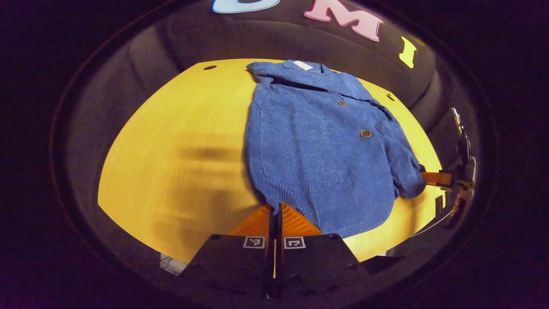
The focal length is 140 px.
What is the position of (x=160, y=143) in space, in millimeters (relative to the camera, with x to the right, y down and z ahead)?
(-211, -32, 188)

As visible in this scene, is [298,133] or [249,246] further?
[298,133]

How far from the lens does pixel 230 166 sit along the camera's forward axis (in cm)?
18.1

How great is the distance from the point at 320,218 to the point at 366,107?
0.345 meters

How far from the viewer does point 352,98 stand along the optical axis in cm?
30.4

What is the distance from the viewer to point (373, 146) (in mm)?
209

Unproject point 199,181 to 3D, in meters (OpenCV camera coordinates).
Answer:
(-0.101, 0.036, 0.164)

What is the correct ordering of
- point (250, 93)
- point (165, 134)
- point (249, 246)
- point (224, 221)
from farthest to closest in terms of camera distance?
point (250, 93), point (165, 134), point (224, 221), point (249, 246)

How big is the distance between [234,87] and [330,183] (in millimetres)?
323

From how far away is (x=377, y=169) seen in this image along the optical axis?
0.606 ft

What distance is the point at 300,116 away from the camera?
237 mm

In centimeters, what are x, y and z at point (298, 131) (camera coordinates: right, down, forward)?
(3.9, -4.8, 21.6)

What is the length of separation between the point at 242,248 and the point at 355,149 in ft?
0.744

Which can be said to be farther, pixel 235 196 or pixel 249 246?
pixel 235 196

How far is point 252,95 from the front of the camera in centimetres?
27.6

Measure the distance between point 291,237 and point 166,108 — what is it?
375mm

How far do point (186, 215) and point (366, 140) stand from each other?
1.063 ft

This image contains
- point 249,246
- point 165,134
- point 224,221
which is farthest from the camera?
point 165,134

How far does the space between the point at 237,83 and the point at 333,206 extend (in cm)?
37.5

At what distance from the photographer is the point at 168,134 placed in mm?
201

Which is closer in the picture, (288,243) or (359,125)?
(288,243)

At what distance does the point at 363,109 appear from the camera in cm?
27.9

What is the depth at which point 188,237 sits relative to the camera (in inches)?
4.74
